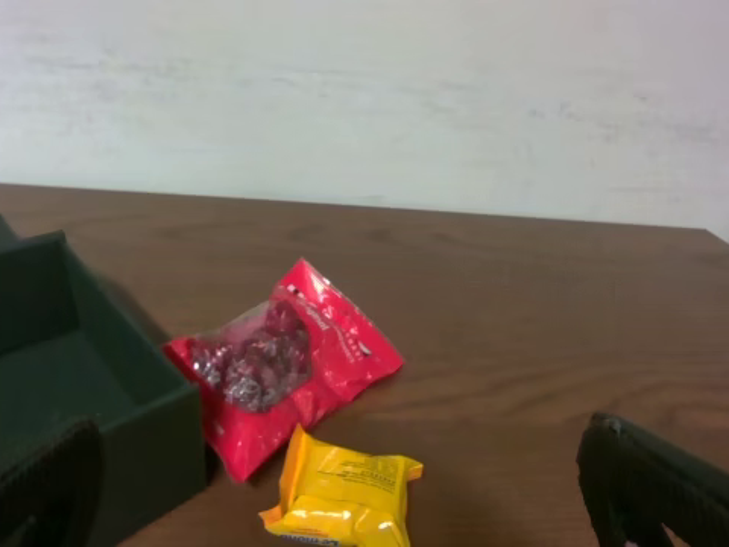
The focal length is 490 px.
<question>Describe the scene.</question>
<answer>A red packet with a clear window and a yellow packet lie on a brown wooden surface, next to a dark green open container on the left. Dark gripper fingers show at the lower edges, and a whitish wall is behind.</answer>
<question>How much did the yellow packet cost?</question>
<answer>I can't tell the packet's price from the photo.</answer>
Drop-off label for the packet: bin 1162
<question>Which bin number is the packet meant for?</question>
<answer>The packet is meant for bin 1162.</answer>
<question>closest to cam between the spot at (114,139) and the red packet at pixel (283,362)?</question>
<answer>the red packet at pixel (283,362)</answer>
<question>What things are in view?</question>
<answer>Red packet, yellow packet, dark green container, wooden surface, gripper fingers, pale wall</answer>
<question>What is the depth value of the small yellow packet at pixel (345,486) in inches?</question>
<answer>9.8 in</answer>
